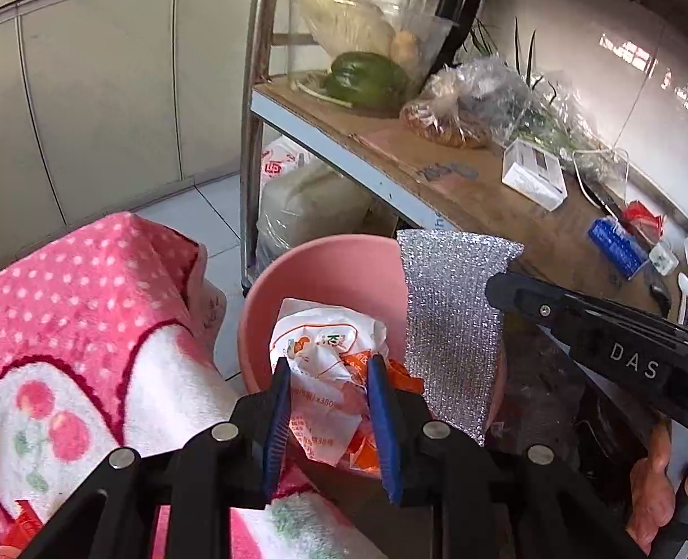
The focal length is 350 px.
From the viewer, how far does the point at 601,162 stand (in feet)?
1.31

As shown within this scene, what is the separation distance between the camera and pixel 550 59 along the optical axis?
439 millimetres

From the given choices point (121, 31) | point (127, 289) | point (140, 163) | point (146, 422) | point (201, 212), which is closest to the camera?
point (146, 422)

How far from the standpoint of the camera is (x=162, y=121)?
79.0 centimetres

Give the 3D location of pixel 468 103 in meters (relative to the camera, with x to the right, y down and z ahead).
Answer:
(0.170, -0.237, 0.403)

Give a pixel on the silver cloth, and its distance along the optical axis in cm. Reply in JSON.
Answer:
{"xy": [449, 326], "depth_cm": 20.5}

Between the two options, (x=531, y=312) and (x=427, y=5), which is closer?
(x=531, y=312)

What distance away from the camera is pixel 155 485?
2.39 inches

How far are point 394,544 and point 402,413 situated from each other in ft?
1.49

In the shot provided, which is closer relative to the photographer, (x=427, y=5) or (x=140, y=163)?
(x=427, y=5)

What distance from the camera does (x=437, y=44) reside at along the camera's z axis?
37.1cm

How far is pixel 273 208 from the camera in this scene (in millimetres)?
534

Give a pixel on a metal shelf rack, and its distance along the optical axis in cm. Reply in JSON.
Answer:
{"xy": [446, 180], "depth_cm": 32.0}

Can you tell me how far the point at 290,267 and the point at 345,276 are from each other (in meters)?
0.07

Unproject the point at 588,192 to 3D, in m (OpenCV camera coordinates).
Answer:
(0.339, -0.120, 0.380)

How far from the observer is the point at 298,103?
398mm

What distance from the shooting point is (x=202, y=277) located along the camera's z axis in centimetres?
31.6

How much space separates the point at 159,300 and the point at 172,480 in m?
0.17

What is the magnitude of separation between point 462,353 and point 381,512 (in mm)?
359

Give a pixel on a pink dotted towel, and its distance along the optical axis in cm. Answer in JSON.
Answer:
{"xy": [70, 304], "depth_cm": 18.7}

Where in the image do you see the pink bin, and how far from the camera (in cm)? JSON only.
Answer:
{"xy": [311, 264], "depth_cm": 32.7}
